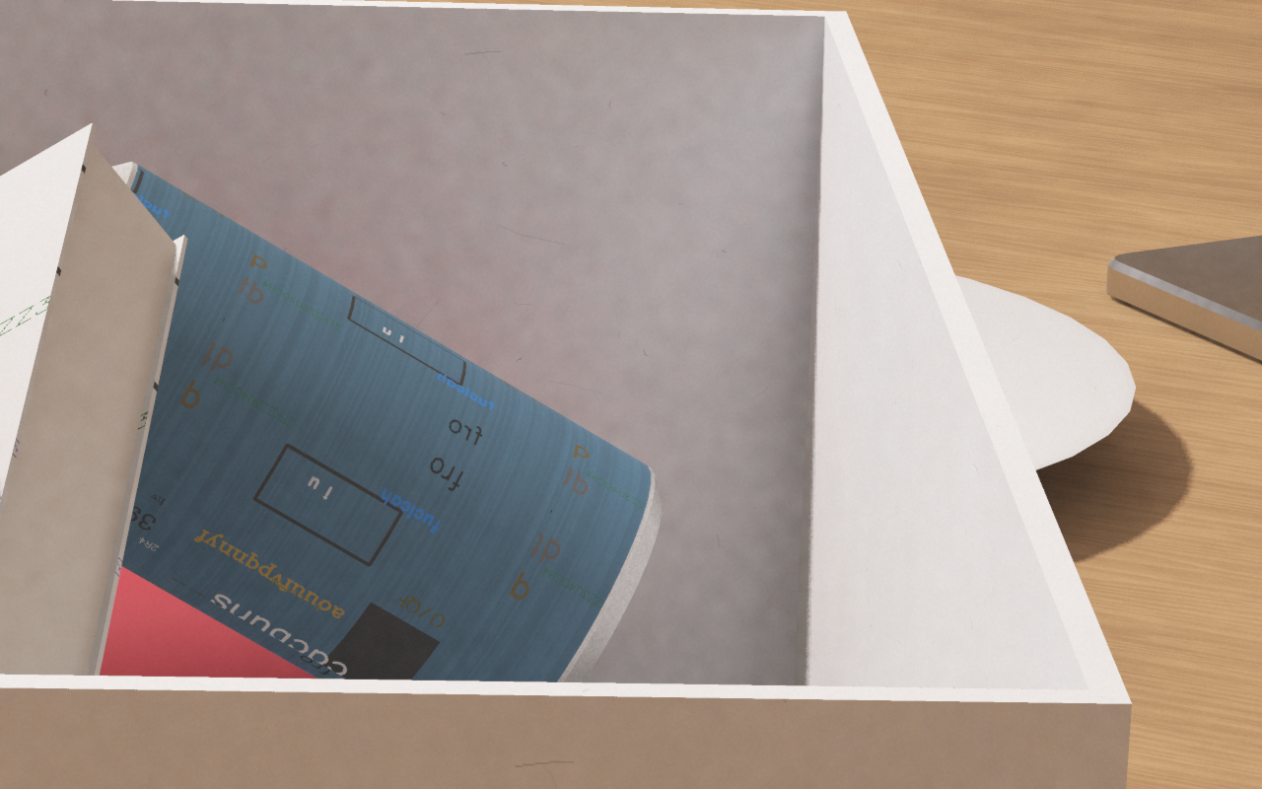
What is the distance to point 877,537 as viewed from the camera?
0.88m

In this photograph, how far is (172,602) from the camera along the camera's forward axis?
95.9 cm

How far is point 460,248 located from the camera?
1009 millimetres

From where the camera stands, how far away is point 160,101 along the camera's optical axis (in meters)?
1.00

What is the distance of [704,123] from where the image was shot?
1003 millimetres

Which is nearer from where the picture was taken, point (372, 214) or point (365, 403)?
point (365, 403)

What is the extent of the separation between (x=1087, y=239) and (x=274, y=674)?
58.7 centimetres

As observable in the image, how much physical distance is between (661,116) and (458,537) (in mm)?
146

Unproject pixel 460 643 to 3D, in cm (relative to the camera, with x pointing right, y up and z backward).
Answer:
(-3.1, -4.6, -89.2)

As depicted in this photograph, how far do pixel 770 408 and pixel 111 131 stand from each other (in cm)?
14.9

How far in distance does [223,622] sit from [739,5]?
0.91 metres

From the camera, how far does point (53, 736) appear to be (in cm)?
61.5

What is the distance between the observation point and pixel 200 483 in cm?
88.1

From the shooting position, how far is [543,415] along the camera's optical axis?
0.91 meters

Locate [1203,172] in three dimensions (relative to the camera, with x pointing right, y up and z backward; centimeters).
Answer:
(18.5, 7.2, -157.4)

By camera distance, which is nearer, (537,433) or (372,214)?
(537,433)

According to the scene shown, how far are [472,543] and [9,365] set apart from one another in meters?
0.14

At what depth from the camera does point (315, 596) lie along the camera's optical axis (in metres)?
0.89

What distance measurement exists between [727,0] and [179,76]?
0.81 metres

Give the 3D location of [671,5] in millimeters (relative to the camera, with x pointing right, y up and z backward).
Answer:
(15, 142, -1784)

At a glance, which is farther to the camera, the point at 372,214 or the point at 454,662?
the point at 372,214
